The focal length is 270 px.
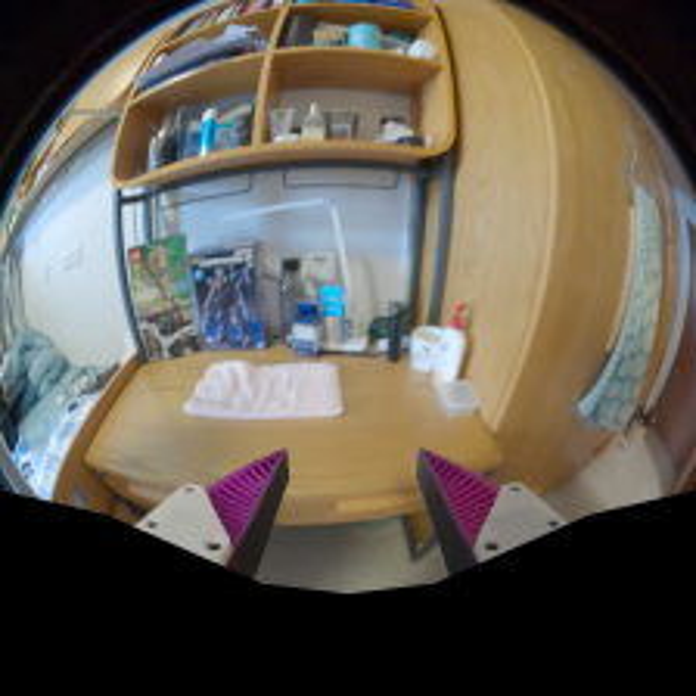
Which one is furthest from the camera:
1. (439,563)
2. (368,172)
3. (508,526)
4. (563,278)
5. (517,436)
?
(439,563)

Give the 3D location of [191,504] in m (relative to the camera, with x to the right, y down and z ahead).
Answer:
(-0.062, 0.062, 0.079)

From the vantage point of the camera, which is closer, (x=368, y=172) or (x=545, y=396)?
(x=545, y=396)

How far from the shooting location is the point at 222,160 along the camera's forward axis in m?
0.443

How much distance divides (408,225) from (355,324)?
36.7cm

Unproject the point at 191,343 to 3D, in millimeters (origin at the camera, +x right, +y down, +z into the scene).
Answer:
(-484, -12, 737)

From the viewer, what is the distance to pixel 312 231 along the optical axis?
788 millimetres

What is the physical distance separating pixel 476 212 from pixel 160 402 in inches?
33.80

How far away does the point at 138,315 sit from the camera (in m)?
0.631

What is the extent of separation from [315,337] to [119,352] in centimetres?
97.9

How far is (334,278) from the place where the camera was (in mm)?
822

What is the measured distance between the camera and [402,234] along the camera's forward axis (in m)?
0.815

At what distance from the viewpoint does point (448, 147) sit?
449mm

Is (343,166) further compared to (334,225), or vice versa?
(334,225)

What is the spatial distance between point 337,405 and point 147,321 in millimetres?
623

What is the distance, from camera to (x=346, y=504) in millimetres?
402

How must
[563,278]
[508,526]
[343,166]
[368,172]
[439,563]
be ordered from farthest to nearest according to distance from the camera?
[439,563] → [368,172] → [343,166] → [563,278] → [508,526]

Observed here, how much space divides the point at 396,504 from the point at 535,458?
51.9 centimetres

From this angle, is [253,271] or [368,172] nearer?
[253,271]

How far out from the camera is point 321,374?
655 mm

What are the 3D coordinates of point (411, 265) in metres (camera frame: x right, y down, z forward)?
(0.204, -0.263, 0.836)

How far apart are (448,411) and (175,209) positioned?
3.285 feet

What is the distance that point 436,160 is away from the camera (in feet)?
1.785
